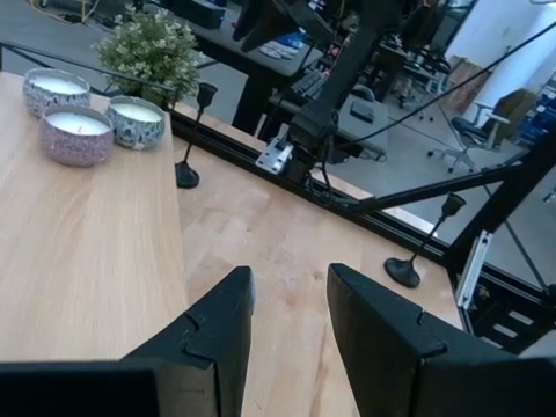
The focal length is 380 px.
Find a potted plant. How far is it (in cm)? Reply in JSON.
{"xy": [147, 51], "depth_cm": 60.8}
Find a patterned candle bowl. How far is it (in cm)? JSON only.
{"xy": [55, 87], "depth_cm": 36.9}
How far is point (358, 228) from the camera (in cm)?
74.7
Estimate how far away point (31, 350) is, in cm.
19.5
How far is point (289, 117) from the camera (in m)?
1.038
